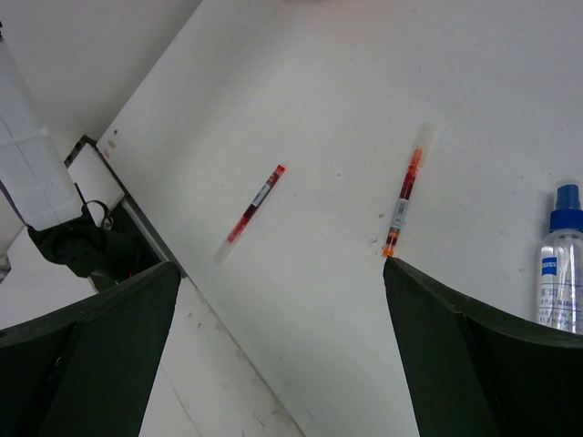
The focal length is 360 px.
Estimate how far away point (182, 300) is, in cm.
45.1
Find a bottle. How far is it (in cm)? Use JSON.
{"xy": [561, 252], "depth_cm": 26.0}
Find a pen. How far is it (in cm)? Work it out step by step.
Pixel: (424, 138)
Edges: (385, 256), (428, 123)
Size in pixels = √((428 − 385)² + (256 − 123)²) = 140 px
Actual size ≈ 14.5 cm
Depth = focal length × actual size / size in pixels = 360 × 14.5 / 140 = 37.3 cm
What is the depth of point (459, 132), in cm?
35.0
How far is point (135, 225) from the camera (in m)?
0.533
